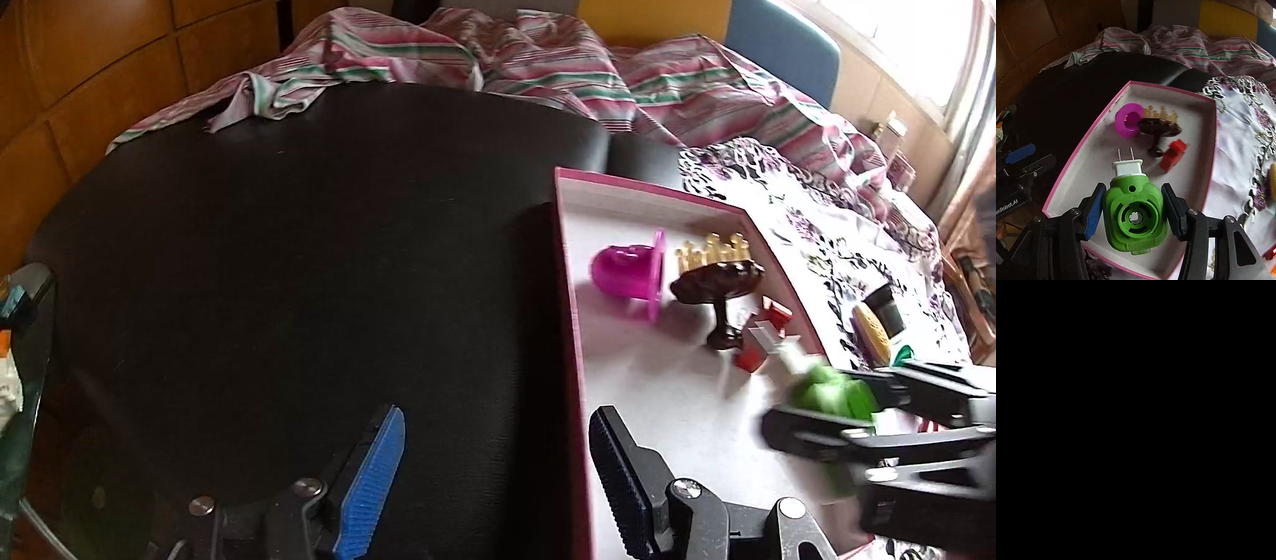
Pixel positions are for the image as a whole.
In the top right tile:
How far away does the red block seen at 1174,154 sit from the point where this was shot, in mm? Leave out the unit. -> 153
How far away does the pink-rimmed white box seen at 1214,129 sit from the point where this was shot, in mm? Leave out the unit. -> 178
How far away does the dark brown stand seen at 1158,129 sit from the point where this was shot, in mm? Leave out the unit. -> 163
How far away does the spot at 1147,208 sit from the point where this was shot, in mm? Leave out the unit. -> 85
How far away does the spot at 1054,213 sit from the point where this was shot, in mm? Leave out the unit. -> 152
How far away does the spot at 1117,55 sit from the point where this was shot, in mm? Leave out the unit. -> 482
